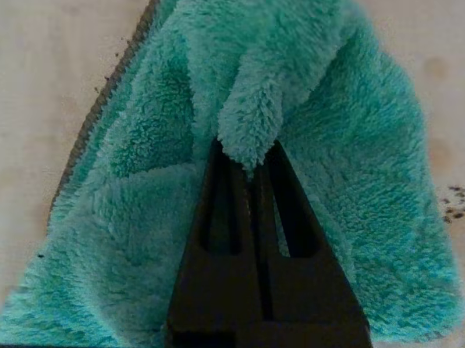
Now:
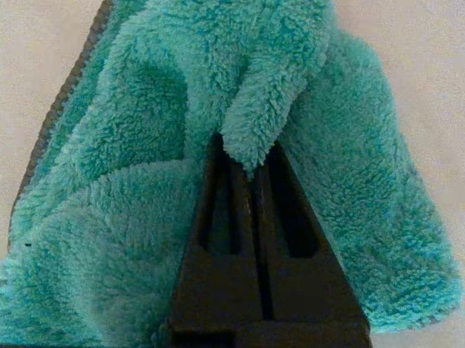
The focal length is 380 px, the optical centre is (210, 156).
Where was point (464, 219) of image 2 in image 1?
out of view
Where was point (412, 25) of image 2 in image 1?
out of view
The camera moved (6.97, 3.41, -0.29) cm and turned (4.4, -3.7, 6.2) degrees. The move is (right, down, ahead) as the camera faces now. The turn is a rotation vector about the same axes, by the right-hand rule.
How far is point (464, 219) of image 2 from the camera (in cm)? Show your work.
In image 1: out of view, so can't triangulate
Depth by eye: about 17.5 cm
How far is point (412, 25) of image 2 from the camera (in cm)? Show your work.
In image 1: out of view, so can't triangulate
Depth by eye: about 19.6 cm
